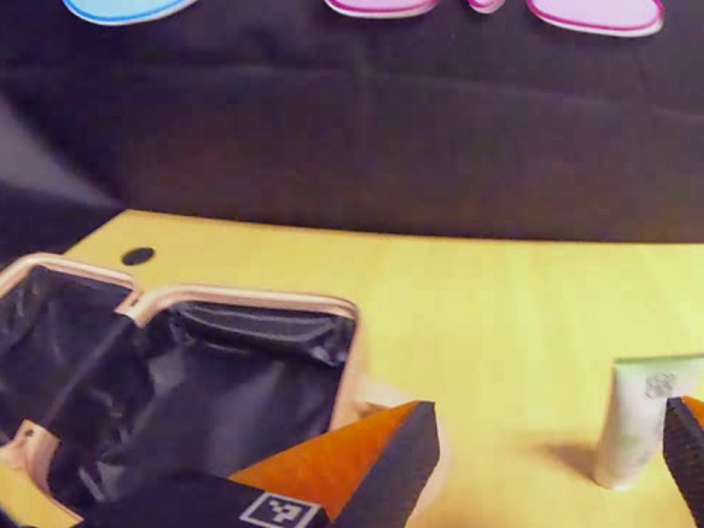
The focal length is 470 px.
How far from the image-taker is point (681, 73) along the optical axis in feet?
1.016

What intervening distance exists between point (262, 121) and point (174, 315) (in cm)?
23.5

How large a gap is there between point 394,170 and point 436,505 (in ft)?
1.145

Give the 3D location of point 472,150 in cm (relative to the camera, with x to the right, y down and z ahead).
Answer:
(11.4, -12.6, 42.6)

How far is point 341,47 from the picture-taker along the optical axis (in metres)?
0.378

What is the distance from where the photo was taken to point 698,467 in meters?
0.083

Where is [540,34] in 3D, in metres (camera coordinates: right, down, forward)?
(0.147, -0.224, 0.326)

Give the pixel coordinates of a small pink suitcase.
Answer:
[58, 302]

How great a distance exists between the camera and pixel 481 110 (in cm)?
39.1

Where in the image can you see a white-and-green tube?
(639, 406)

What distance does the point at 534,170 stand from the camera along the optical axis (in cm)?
42.4

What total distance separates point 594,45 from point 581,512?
0.427 meters

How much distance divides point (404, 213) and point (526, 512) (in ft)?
1.175

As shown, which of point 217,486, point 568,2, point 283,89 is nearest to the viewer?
point 217,486

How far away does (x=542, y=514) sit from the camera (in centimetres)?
25.2

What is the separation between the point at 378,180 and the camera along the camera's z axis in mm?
479

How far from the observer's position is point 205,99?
0.449 meters

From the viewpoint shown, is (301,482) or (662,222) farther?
(662,222)
